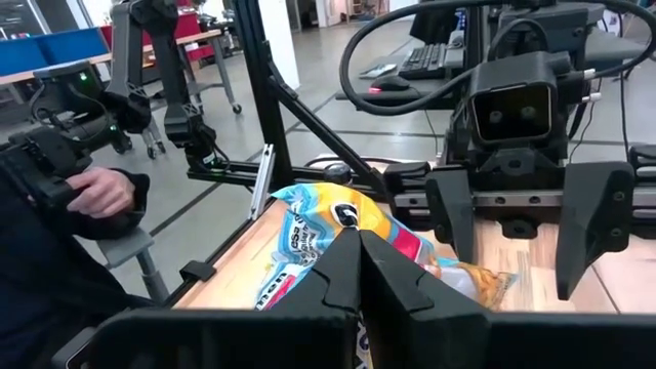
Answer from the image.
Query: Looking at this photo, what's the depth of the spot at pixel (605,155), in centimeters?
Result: 230.3
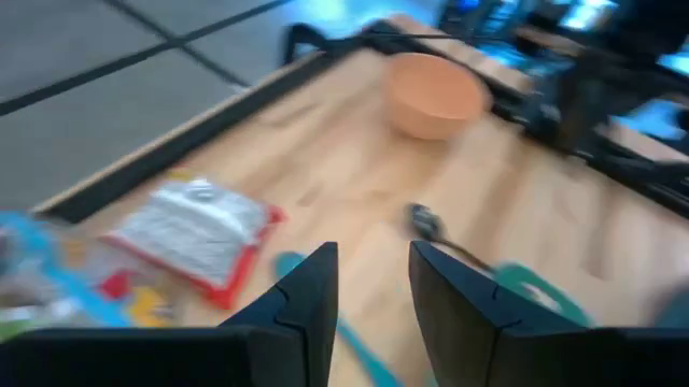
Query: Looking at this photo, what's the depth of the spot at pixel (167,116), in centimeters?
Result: 168.3
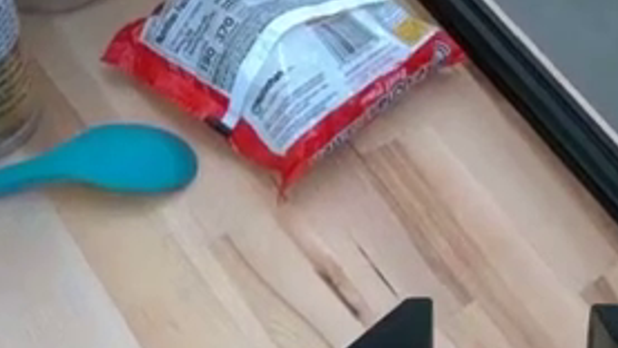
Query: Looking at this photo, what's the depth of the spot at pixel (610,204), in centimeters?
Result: 36.3
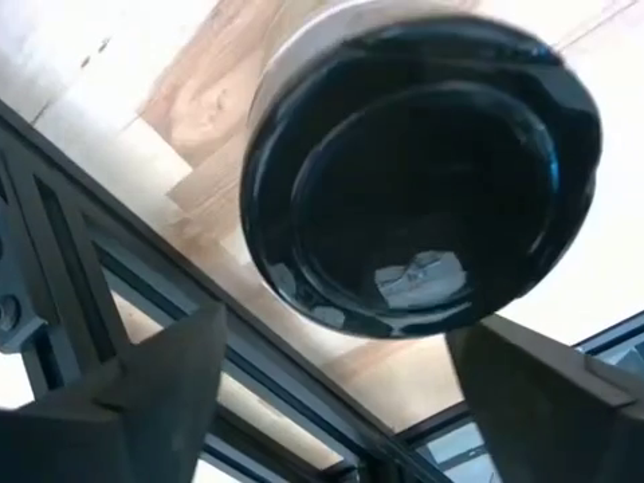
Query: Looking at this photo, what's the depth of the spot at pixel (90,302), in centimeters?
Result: 12.4
